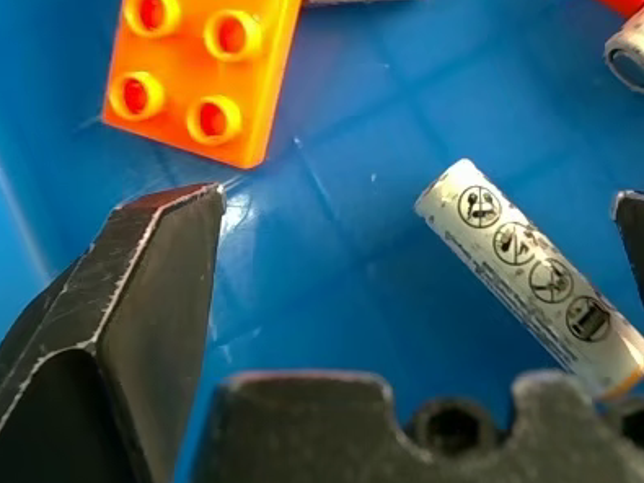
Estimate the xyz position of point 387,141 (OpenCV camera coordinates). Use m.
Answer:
(0.013, -0.020, 0.127)

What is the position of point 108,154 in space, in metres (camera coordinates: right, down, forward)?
(-0.044, -0.018, 0.135)

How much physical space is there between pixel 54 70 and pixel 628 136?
119mm

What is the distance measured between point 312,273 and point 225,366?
2.5 centimetres

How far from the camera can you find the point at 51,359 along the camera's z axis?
0.06m

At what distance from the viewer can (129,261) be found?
0.07m

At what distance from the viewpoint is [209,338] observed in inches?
5.13

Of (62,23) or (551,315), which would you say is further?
(62,23)

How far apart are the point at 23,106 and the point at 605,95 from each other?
12.0 cm

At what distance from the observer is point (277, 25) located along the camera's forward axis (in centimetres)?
11.2

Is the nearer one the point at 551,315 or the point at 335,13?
the point at 551,315

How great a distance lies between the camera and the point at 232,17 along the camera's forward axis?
0.11 m

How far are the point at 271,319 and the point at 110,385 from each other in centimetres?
6.4

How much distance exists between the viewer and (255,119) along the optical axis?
117 millimetres

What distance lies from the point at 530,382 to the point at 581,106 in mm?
83

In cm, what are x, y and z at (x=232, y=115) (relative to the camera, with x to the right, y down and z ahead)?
(-1.6, -2.3, 11.5)

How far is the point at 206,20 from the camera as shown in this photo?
0.11m

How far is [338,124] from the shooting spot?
0.13 metres

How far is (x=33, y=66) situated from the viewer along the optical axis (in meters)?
0.14
